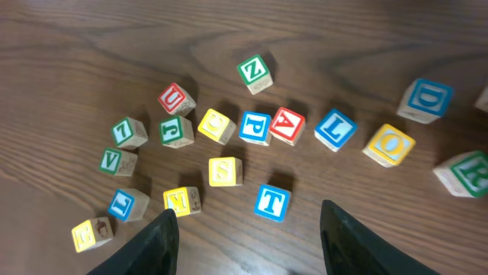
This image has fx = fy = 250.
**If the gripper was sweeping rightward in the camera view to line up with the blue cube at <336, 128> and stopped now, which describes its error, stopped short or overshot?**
Stopped short

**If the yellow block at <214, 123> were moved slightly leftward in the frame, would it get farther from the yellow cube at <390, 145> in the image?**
Yes

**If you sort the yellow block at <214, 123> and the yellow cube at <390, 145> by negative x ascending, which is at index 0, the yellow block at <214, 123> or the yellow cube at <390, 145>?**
The yellow cube

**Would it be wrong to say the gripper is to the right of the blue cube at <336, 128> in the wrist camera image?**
Yes

